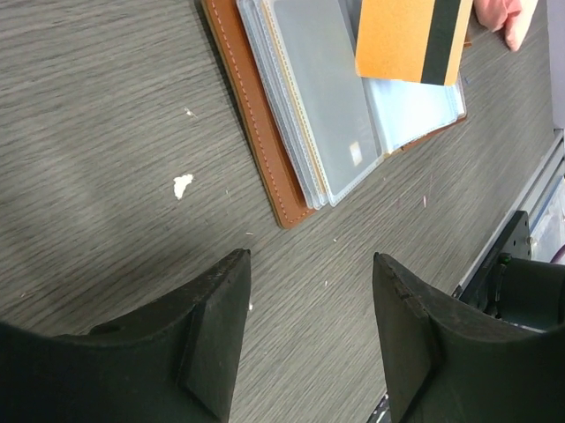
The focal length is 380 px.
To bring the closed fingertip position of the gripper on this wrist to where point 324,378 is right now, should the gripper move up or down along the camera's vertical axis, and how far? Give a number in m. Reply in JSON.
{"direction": "down", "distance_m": 0.074}

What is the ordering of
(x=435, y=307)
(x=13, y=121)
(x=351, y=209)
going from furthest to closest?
(x=351, y=209)
(x=13, y=121)
(x=435, y=307)

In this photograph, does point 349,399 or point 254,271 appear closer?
point 254,271

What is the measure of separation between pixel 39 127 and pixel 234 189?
70 mm

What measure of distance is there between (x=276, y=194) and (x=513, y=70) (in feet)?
1.108

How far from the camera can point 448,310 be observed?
0.271 ft

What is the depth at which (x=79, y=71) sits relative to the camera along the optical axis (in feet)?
0.403

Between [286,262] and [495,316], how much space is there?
0.262 meters

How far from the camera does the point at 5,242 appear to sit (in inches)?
4.50

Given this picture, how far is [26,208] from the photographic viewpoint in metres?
0.117

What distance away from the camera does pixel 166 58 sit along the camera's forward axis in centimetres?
14.0

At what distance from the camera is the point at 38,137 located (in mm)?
117

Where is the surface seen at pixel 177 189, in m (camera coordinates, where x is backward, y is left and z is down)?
(-0.146, 0.039, -0.008)

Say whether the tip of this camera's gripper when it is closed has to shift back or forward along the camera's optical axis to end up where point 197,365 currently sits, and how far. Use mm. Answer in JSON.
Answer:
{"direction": "back", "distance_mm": 64}

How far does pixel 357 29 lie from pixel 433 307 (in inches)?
5.98

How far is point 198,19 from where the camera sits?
5.77 inches

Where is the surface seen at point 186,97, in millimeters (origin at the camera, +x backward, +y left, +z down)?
(-146, 35, -43)

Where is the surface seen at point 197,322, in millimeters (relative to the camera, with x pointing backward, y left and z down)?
(-85, 18, 24)

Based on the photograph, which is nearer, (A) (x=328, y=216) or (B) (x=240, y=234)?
(B) (x=240, y=234)

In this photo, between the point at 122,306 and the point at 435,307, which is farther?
the point at 122,306

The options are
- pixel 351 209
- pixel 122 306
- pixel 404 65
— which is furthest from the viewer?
pixel 351 209

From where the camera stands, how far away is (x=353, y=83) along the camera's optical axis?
185mm

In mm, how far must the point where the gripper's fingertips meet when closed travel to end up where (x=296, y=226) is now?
40

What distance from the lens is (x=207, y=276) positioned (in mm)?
115

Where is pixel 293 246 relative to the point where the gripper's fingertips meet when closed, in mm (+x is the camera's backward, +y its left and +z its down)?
(-38, 5, -2)

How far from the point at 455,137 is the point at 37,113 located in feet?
0.902

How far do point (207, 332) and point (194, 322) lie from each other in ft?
0.033
